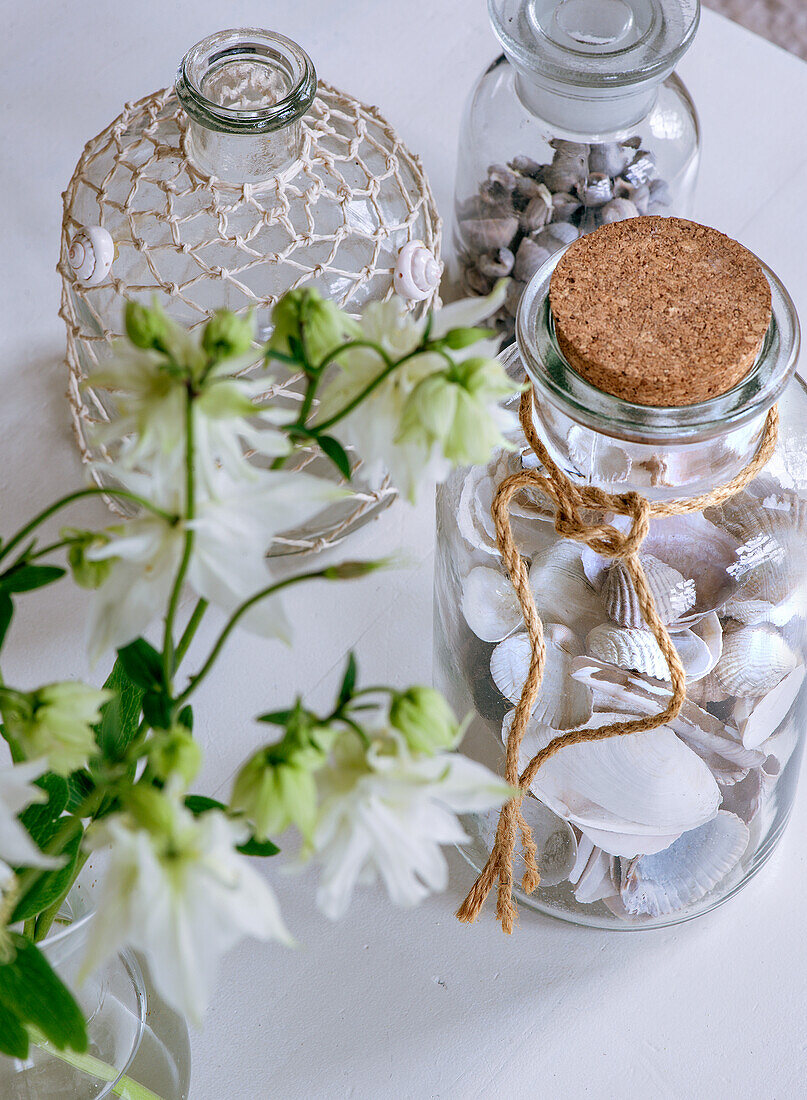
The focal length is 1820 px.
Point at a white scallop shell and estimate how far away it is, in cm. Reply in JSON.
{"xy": [623, 780], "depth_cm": 51.8}
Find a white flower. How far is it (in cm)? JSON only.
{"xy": [211, 559], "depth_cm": 35.5}
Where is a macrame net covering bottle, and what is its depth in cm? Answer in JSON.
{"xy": [243, 219], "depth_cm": 59.6}
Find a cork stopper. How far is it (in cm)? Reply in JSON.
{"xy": [660, 309], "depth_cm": 46.0}
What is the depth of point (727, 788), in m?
0.543
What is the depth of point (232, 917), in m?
0.334
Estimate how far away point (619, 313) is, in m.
0.458
